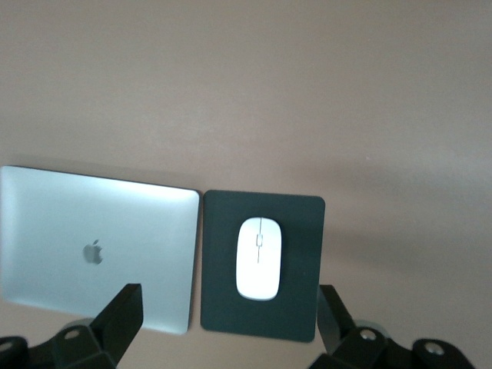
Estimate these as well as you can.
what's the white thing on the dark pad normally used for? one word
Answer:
Pointing
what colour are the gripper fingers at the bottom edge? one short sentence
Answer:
The gripper fingers are black.
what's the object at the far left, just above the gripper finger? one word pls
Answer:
Laptop
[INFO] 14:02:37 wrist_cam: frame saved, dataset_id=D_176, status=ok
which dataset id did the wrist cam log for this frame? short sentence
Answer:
The logged dataset id is D_176.
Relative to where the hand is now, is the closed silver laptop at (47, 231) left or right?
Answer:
left
